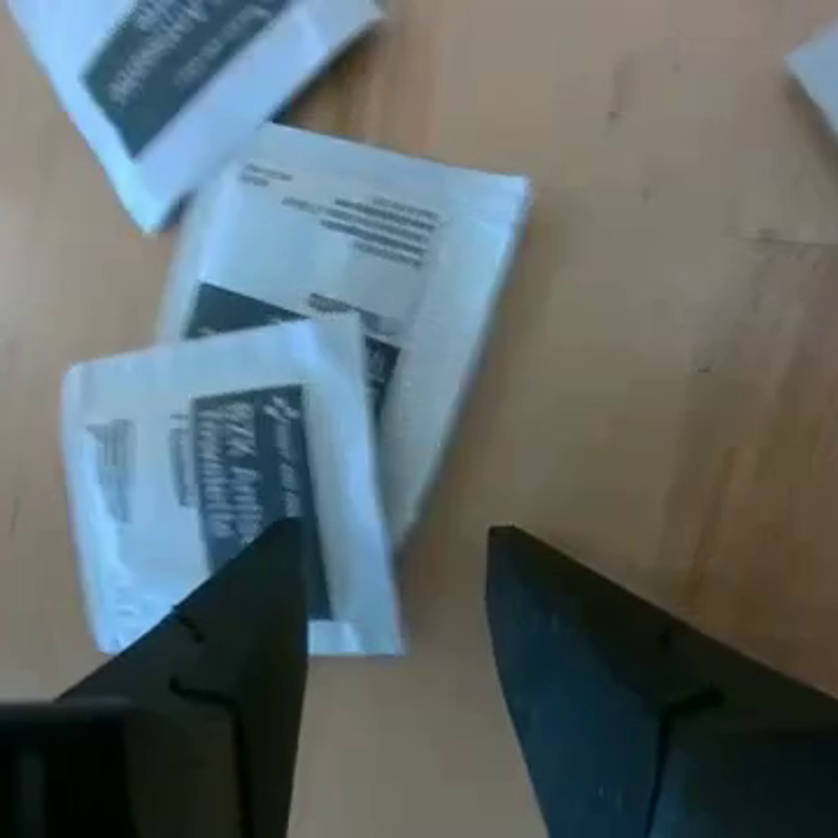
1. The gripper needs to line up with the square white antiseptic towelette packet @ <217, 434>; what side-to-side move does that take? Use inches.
Maybe 1.1 inches to the left.
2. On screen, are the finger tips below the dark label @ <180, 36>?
Yes.
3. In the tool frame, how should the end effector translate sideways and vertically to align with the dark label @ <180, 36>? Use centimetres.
Move the gripper 3.6 centimetres to the left and 7.4 centimetres up.
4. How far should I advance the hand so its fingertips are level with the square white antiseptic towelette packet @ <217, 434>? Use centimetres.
Something like 1.8 centimetres.
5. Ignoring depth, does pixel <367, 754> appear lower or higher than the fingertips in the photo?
Pixel <367, 754> is lower in the photo.
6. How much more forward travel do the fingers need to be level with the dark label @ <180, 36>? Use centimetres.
4.4 centimetres.
